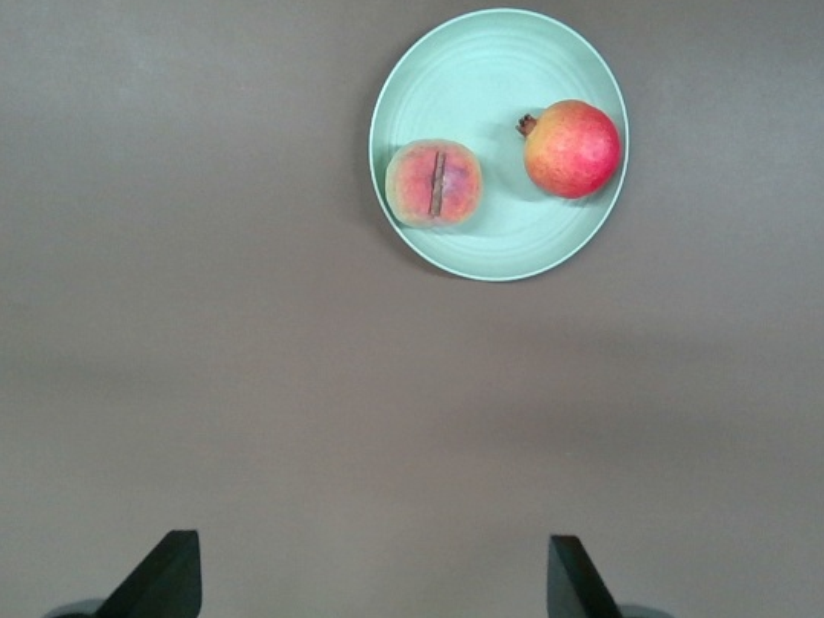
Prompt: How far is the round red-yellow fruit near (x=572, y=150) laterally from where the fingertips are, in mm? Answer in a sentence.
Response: Relative to the jaws, the side-to-side position of the round red-yellow fruit near (x=572, y=150) is 137 mm to the right.

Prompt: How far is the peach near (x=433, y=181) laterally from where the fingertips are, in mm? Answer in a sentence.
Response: Relative to the jaws, the side-to-side position of the peach near (x=433, y=181) is 25 mm to the right.

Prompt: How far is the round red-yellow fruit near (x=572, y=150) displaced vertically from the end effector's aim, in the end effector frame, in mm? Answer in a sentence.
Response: In the gripper frame, the vertical correction needed to align with the round red-yellow fruit near (x=572, y=150) is 168 mm up.

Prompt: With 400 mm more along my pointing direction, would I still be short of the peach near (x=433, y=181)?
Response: No

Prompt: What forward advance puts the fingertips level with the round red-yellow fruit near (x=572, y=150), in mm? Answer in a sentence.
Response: Along where the gripper points, the separation between its tips and the round red-yellow fruit near (x=572, y=150) is 326 mm.

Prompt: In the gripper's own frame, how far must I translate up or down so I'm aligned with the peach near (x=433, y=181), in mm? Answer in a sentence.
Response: The up/down offset of the peach near (x=433, y=181) from the tool axis, in the gripper frame, is 139 mm up.

